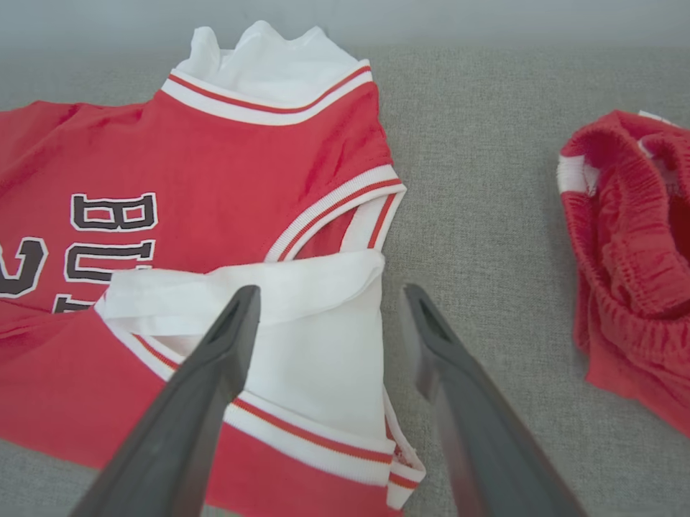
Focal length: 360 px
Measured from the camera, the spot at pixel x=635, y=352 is 132 mm away.
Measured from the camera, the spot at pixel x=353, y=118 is 203 mm away.
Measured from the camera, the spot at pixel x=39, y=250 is 207 mm away.
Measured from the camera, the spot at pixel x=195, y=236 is 197 mm away.
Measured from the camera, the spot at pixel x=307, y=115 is 217 mm away.
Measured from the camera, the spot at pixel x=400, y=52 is 249 mm away.
